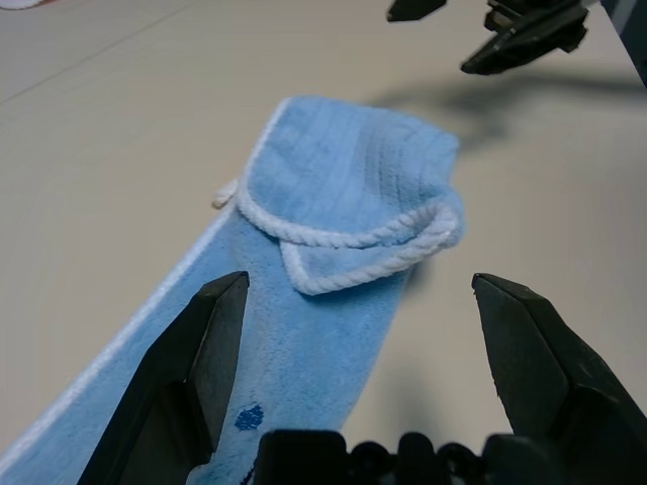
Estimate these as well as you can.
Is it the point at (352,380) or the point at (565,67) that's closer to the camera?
The point at (352,380).
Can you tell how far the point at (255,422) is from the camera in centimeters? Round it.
Around 17 cm.
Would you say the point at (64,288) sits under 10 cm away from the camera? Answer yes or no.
No.
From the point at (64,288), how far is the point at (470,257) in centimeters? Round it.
Around 23 cm.
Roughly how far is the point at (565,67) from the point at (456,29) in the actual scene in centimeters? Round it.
Around 14 cm.
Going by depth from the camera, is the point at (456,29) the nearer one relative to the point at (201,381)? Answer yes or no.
No.
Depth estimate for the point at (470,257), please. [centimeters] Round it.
Around 23 cm.
